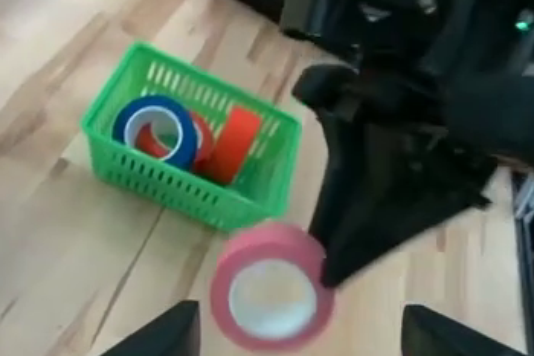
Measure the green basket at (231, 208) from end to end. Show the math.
Physical size ≈ 16.4 cm
Endpoints: (97, 99), (288, 188)
Size in pixels = √((288 - 97)² + (188 - 99)²) = 211 px
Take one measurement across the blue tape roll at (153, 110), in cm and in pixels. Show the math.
Physical size ≈ 6.4 cm
Endpoints: (123, 110), (197, 143)
Size in pixels = √((197 - 123)² + (143 - 110)²) = 81 px
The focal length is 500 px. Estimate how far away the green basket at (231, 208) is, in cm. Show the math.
Depth = focal length · physical size / size in pixels = 500 · 16.4 / 211 = 38.9 cm
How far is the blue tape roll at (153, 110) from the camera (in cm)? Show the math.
Depth = focal length · physical size / size in pixels = 500 · 6.4 / 81 = 39.5 cm
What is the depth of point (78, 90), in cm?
45.9
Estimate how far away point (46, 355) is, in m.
0.330
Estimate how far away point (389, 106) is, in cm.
21.7
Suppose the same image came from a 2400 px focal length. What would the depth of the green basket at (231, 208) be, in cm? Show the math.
Depth = focal length · physical size / size in pixels = 2400 · 16.4 / 211 = 186.5 cm
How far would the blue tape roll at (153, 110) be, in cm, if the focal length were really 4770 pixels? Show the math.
Depth = focal length · physical size / size in pixels = 4770 · 6.4 / 81 = 376.9 cm
